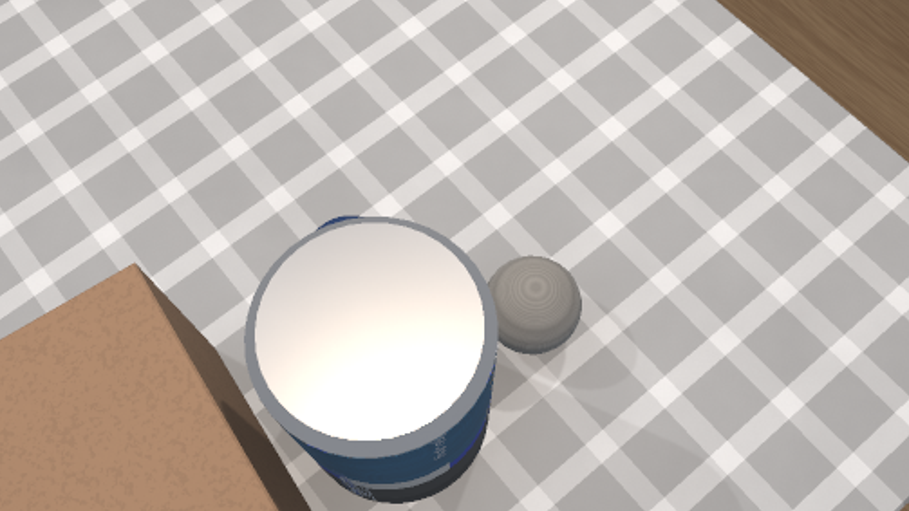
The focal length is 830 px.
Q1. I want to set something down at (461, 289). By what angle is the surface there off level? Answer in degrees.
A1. 0

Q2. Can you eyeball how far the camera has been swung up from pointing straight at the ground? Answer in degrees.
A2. 24

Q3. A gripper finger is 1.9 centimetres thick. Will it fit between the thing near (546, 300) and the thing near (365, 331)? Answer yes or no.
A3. no

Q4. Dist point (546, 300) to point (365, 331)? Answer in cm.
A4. 10.0

